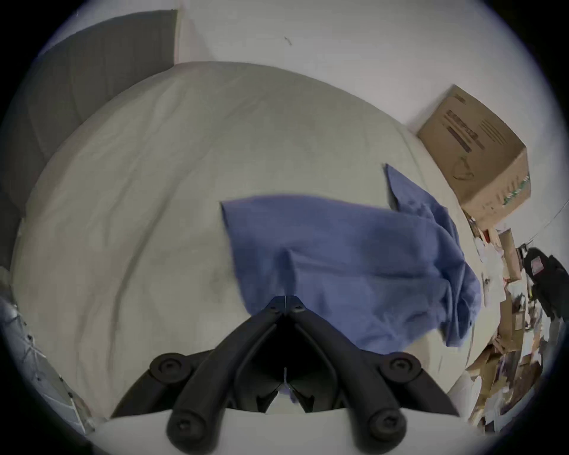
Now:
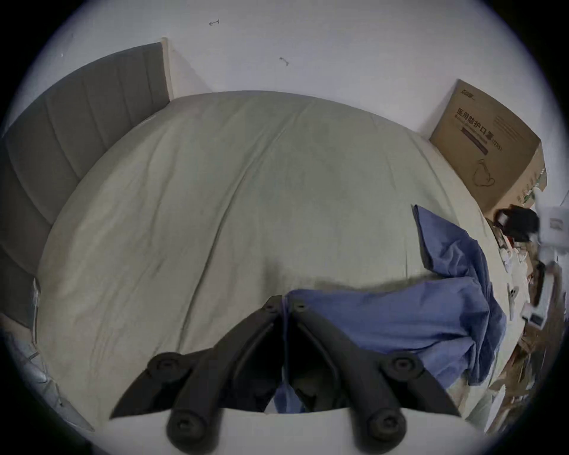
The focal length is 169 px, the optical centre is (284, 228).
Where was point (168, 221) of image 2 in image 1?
[164, 139]
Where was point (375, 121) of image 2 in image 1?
[362, 105]
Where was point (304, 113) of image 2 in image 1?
[297, 86]
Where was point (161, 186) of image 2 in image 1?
[162, 119]
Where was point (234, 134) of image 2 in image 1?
[230, 91]
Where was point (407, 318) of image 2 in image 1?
[373, 243]
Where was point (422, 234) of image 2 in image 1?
[390, 186]
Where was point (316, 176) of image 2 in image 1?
[296, 125]
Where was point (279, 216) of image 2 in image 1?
[260, 143]
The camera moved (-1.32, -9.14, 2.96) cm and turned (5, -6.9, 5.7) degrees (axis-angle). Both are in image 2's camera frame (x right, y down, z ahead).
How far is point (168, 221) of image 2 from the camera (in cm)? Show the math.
Match in image 1: (164, 139)
Lens distortion: too large to triangulate
Depth ≈ 19.6 cm
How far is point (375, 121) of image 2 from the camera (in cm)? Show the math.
Match in image 1: (362, 105)
Lens distortion: too large to triangulate
Depth ≈ 56.0 cm
